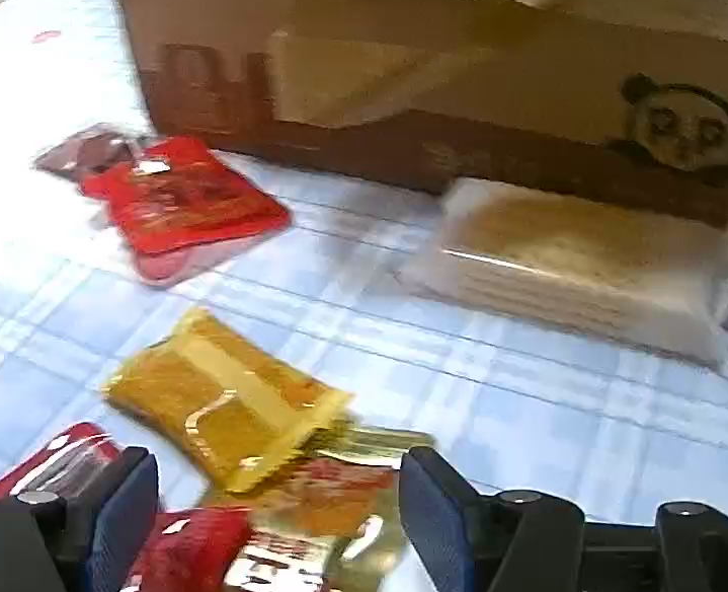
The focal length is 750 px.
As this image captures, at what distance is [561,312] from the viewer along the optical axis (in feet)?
0.765

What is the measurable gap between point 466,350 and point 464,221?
0.045 metres

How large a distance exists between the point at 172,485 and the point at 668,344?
0.154 metres

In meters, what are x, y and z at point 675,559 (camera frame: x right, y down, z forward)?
(0.036, 0.029, 0.076)

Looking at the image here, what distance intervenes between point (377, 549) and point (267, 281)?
0.376 ft

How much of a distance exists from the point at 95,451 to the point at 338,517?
0.242 feet

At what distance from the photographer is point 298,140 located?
12.09 inches

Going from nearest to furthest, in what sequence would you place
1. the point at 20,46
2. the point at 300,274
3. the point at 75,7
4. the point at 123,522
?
the point at 123,522
the point at 300,274
the point at 20,46
the point at 75,7

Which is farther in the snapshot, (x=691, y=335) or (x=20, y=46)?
(x=20, y=46)

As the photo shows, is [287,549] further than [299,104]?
No

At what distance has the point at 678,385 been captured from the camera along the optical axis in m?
0.215

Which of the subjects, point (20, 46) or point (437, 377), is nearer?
point (437, 377)

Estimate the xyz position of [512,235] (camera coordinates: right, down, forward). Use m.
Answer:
(0.049, -0.020, 0.245)

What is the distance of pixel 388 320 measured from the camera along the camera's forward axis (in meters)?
0.246

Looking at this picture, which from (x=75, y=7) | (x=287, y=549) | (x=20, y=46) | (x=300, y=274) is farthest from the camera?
(x=75, y=7)

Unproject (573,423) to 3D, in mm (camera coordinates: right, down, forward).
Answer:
(60, 36, 208)

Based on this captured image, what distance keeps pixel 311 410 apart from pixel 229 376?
26 millimetres

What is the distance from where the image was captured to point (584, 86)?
9.29 inches

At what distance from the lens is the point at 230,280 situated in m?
0.267

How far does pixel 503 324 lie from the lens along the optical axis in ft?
0.787

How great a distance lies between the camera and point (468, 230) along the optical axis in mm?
248

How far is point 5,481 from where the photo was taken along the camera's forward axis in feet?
0.650

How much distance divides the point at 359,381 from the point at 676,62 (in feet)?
0.463
